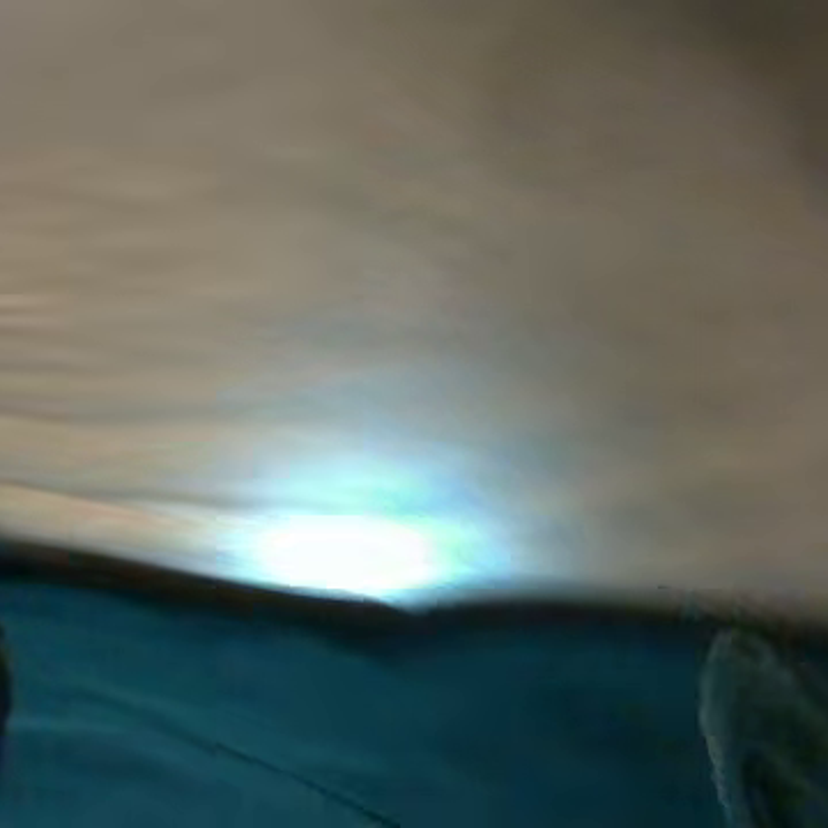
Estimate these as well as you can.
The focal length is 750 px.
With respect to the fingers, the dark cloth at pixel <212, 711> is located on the left.
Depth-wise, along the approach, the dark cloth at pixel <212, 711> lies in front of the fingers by 11.2cm.
